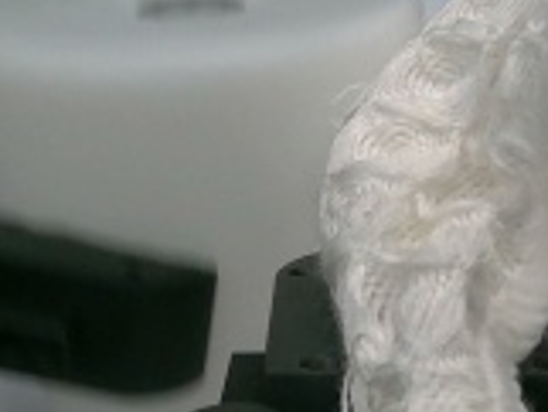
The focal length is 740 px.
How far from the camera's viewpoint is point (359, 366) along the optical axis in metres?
0.074

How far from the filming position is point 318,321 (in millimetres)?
90

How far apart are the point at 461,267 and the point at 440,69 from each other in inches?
1.07

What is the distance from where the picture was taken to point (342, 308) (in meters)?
0.079

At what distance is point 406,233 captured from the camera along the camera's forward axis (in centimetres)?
8.0

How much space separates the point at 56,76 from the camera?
12.5cm

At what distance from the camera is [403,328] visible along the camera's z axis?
73 mm

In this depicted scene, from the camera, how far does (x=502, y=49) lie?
0.277 ft

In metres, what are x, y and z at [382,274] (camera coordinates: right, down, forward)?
(0.012, 0.007, 0.077)

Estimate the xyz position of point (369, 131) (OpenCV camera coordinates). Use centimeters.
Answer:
(1.1, -0.9, 8.9)

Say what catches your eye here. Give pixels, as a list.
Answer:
- cylinder (148, 107)

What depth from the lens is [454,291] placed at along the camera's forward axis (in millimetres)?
74
